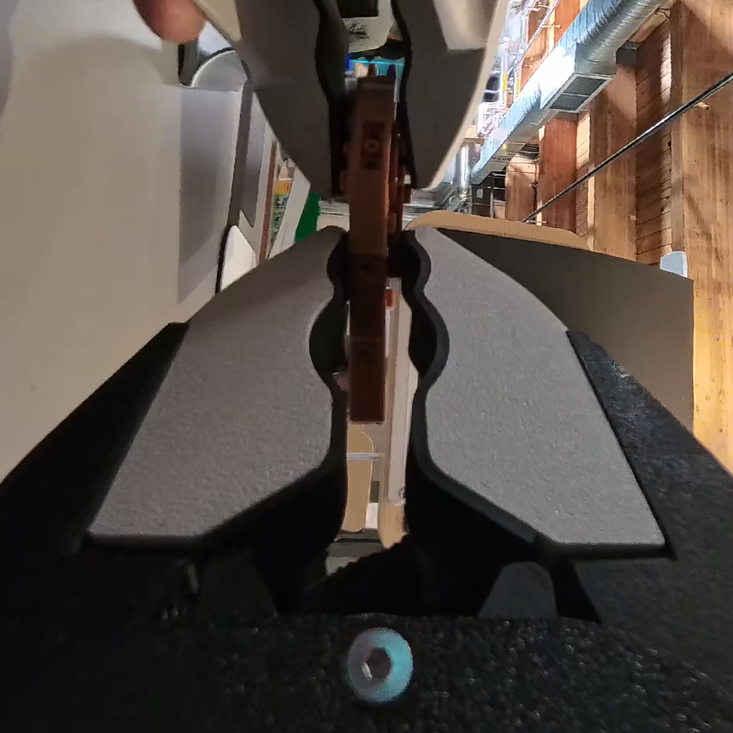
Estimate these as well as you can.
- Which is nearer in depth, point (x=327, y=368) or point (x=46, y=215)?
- Point (x=327, y=368)
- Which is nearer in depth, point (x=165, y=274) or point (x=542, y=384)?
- Point (x=542, y=384)
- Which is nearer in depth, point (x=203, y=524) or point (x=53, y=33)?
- Point (x=203, y=524)
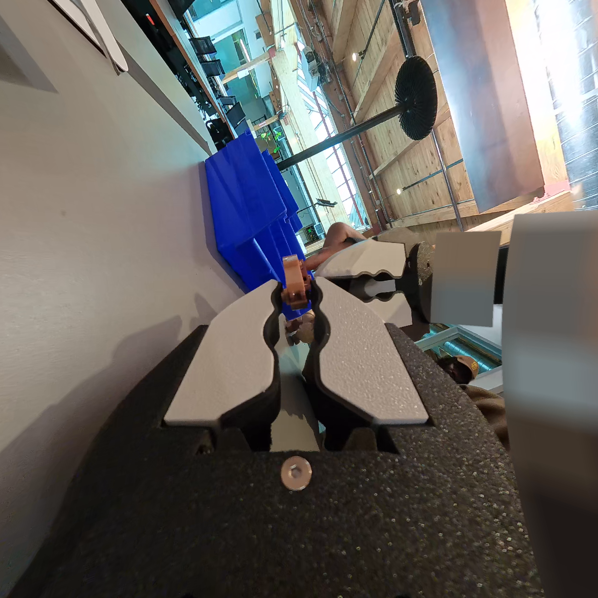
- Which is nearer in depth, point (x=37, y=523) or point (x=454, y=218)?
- Point (x=37, y=523)
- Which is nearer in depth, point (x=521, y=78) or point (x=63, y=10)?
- Point (x=63, y=10)
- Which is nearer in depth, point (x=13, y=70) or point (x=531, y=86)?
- Point (x=13, y=70)
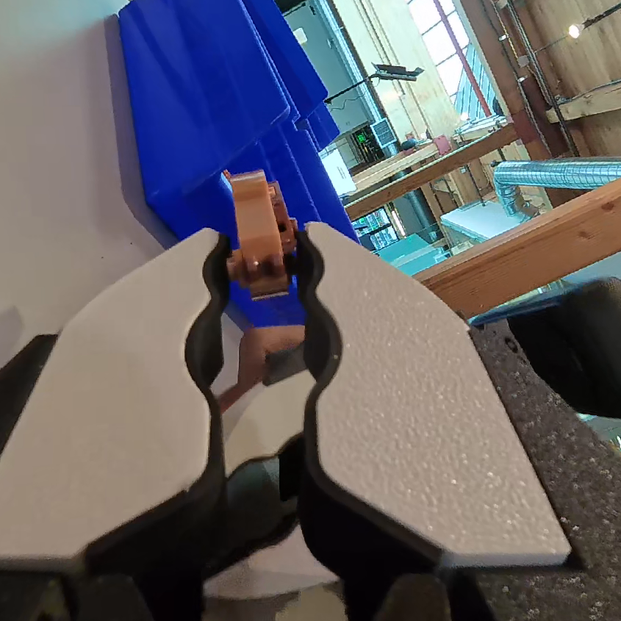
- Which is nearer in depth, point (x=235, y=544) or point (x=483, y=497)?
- Point (x=483, y=497)
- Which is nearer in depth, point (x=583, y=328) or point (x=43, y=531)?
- Point (x=43, y=531)
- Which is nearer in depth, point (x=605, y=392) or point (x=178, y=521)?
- Point (x=178, y=521)
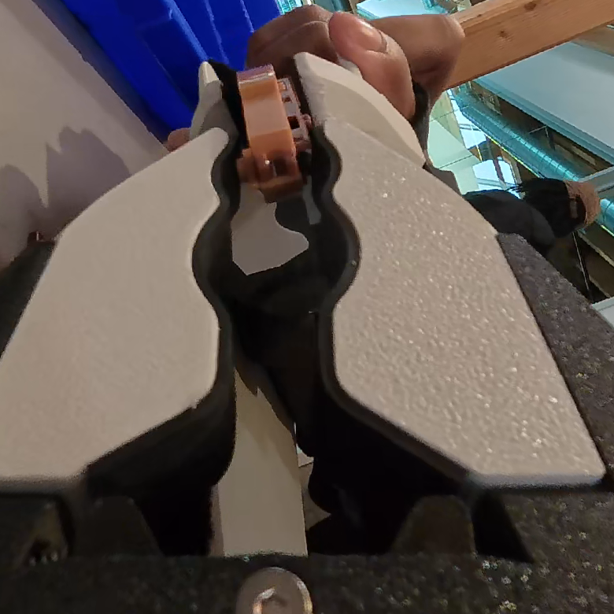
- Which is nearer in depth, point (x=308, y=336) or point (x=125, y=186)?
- Point (x=125, y=186)
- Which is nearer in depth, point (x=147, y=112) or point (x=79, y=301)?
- Point (x=79, y=301)
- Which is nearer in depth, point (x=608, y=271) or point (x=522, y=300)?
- Point (x=522, y=300)
